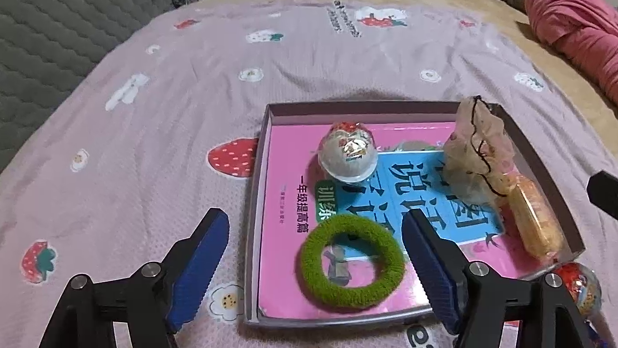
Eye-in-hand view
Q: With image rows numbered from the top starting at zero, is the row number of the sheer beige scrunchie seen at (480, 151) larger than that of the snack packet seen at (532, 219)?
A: no
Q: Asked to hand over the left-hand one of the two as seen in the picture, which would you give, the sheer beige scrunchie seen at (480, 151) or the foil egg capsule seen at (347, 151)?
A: the foil egg capsule
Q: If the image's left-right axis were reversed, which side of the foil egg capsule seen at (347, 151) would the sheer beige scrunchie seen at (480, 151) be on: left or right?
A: left
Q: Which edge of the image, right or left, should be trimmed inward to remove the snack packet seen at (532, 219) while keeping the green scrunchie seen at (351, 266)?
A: right
